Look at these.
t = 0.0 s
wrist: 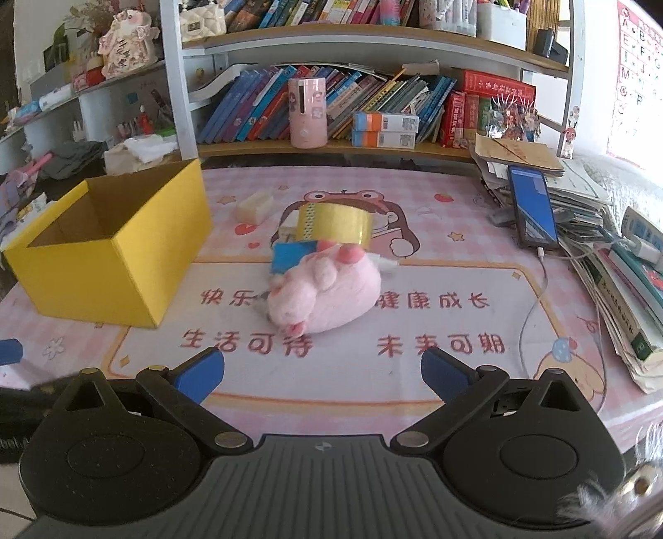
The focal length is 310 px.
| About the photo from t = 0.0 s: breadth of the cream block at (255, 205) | 6.8 cm |
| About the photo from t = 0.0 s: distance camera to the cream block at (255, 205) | 46.2 cm |
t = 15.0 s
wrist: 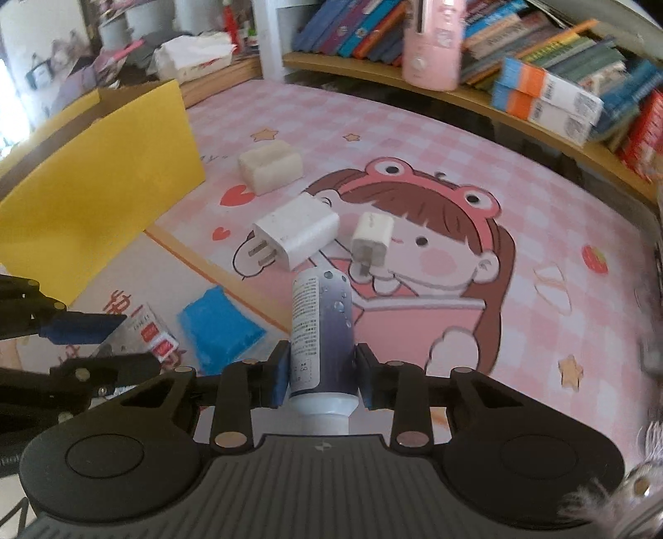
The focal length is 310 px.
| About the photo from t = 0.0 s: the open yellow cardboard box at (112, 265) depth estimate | 25.0 cm |
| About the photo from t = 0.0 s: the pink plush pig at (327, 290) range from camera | 27.0 cm |
